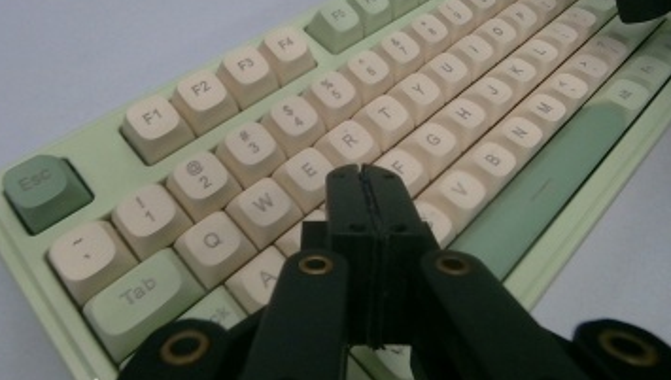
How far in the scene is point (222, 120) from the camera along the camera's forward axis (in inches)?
5.59

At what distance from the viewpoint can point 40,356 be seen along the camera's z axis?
124 millimetres

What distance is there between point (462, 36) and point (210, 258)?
0.143m

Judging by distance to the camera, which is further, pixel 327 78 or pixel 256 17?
pixel 256 17

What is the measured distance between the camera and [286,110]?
5.52 inches

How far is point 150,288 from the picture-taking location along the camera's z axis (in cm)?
10.8

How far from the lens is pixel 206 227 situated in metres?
0.119

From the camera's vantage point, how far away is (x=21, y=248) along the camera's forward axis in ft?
0.368

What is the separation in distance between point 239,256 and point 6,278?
8.8 centimetres

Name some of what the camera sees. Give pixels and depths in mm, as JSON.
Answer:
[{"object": "keyboard", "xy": [199, 148], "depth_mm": 136}]

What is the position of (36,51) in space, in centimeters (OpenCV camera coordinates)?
(-14.8, -6.8, 19.1)

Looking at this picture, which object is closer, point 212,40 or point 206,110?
point 206,110

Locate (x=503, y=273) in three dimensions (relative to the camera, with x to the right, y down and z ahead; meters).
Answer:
(0.051, 0.025, 0.128)

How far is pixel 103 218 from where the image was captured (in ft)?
0.396

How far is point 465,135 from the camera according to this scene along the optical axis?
5.97 inches

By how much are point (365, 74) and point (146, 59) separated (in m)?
0.114

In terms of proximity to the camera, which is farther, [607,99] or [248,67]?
[607,99]

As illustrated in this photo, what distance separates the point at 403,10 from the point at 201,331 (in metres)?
0.169
